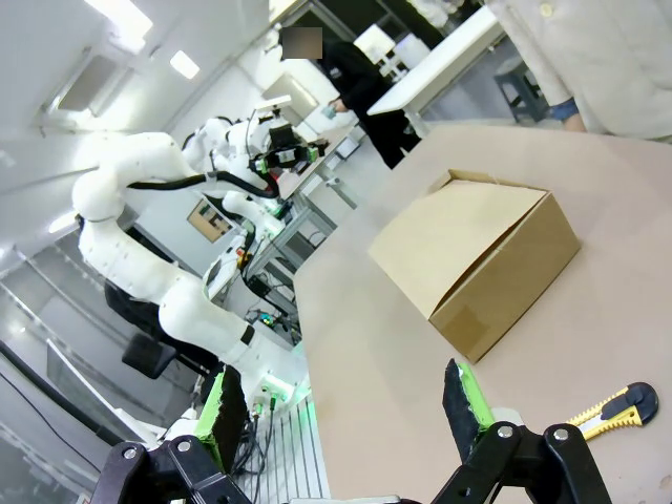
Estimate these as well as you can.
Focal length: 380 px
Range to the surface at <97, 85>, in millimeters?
About 2402 millimeters.
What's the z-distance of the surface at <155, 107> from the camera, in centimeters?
Somewhere near 411.0 centimeters.
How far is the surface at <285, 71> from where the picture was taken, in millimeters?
The camera is 5635 millimeters from the surface at <285, 71>.
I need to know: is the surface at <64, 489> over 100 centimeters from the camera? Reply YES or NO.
YES
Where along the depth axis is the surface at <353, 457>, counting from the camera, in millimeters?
I'd estimate 435 millimeters.
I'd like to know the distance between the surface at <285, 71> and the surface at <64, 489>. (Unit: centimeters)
Just about 610.0 centimeters.
